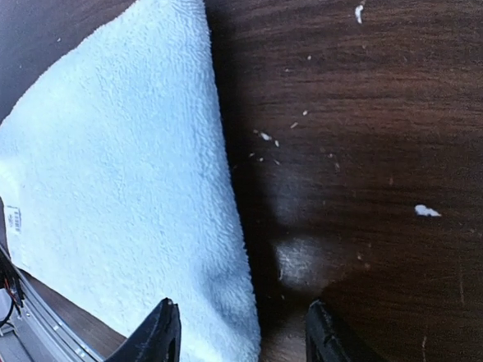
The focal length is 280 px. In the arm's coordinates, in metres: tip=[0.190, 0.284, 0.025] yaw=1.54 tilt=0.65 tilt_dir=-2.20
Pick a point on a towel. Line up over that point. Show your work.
Towel: at (104, 164)
Going straight down, the gripper lands at: (251, 304)
Offset right in the image ≈ -0.084 m
Offset up in the image ≈ 0.052 m
Image right, in the arm's axes = (cos(yaw), sin(yaw)) = (cos(1.54), sin(1.54)) = (0.031, 1.000)
Image up, in the arm's axes = (-sin(yaw), cos(yaw)) = (-1.000, 0.031)
Move = offset right × image right + offset up × image up = -0.084 × (0.031, 1.000) + 0.052 × (-1.000, 0.031) = (-0.055, -0.082) m
Goal = tip + move = (0.190, 0.284) + (-0.055, -0.082) = (0.135, 0.202) m
Length of the move = √((-0.055)² + (-0.082)²) = 0.099 m
Lined up to begin with (within 0.02 m)? 0.099 ≥ 0.02, so no
